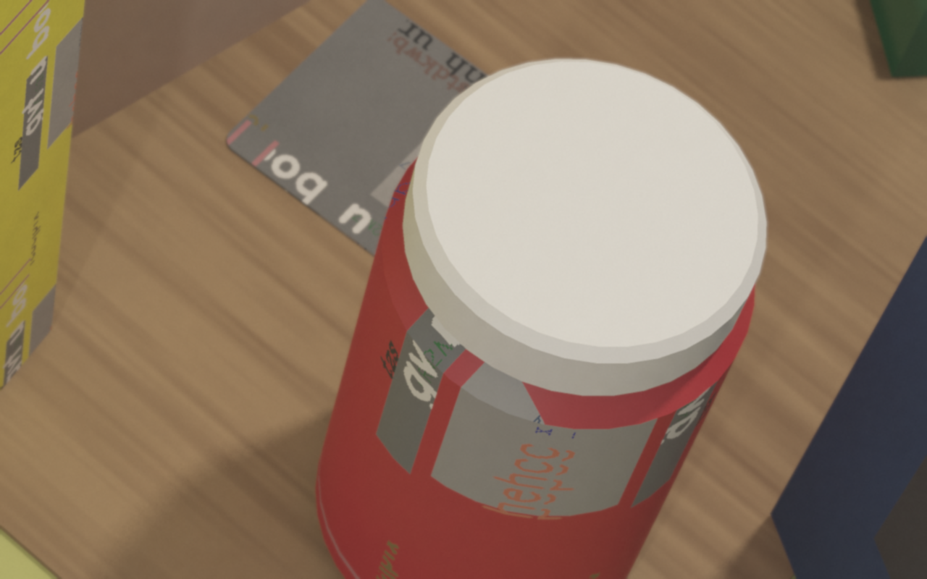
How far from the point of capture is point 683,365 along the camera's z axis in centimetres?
50.3

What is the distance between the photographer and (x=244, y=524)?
1.955 feet

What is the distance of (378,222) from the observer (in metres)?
0.637

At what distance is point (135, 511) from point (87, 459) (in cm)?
1.5

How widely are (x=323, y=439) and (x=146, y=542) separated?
0.141 ft

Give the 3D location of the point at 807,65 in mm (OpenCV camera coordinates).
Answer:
(78, -51, 679)

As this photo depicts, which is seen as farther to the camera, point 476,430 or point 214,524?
point 214,524

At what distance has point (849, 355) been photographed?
2.101 feet

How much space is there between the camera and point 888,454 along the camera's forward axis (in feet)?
1.825

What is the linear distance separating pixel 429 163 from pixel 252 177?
0.458 feet

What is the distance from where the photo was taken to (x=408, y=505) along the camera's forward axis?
1.793 ft

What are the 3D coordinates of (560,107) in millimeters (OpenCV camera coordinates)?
(17, -31, 515)

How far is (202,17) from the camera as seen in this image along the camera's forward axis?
63.5 centimetres

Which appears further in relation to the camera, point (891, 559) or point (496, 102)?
point (891, 559)

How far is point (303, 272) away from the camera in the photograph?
0.628 metres

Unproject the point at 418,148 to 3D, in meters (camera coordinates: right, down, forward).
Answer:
(-0.010, -0.031, 0.649)

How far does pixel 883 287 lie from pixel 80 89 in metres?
0.178

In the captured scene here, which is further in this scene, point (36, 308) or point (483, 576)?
point (36, 308)

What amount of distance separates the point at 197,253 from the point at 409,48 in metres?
0.072

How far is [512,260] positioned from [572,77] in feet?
0.131

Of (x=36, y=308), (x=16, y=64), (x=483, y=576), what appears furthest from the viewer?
(x=36, y=308)

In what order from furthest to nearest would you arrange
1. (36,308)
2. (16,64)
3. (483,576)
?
(36,308) > (483,576) > (16,64)

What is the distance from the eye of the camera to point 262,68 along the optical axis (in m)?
0.654
